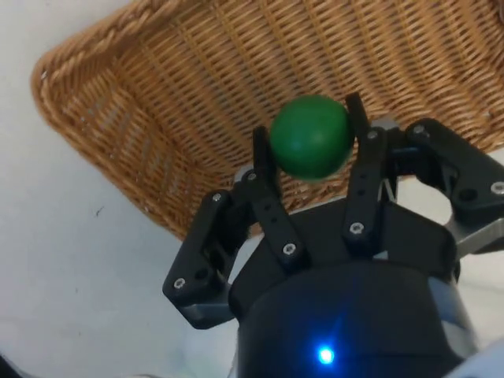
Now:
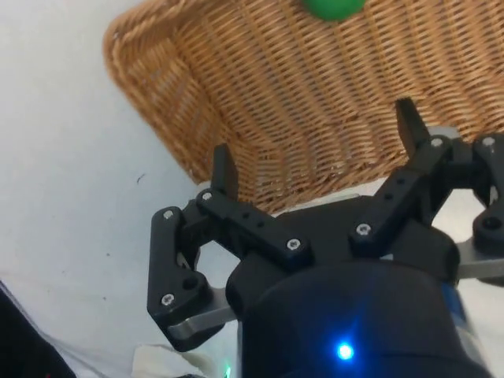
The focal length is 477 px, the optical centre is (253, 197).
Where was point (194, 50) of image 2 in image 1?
[137, 78]
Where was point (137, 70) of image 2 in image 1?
[73, 108]
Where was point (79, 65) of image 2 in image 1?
[18, 101]
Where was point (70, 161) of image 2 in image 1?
[21, 199]
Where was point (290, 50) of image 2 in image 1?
[240, 73]
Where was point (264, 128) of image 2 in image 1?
[223, 154]
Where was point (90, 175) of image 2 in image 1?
[44, 212]
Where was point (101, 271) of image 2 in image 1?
[71, 306]
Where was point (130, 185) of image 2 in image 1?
[89, 219]
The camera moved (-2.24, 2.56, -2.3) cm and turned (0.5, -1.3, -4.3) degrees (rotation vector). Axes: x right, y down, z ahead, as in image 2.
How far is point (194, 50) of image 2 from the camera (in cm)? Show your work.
Same point in image 1: (137, 78)
Lens distortion: small
Corrected for the turn = (137, 78) rotated by (-0.5, 1.3, 4.3) degrees = (158, 75)
Disparity in x = 158 - 194 = -36 px
Pixels from centre = 158 - 253 = -95 px
Depth = (focal length × move right - pixels from centre × move ahead) / disparity = (477 × (-2.24) - (-95) × (-2.3)) / (-36) = (-1068.48 - 218.5) / (-36) = -1286.98 / (-36) = 35.7 cm
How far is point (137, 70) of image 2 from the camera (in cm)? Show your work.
Same point in image 1: (73, 108)
Lens distortion: small
Corrected for the turn = (73, 108) rotated by (-0.5, 1.3, 4.3) degrees = (92, 100)
Disparity in x = 92 - 137 = -45 px
Pixels from centre = 92 - 253 = -161 px
Depth = (focal length × move right - pixels from centre × move ahead) / disparity = (477 × (-2.24) - (-161) × (-2.3)) / (-45) = (-1068.48 - 370.3) / (-45) = -1438.78 / (-45) = 32.0 cm
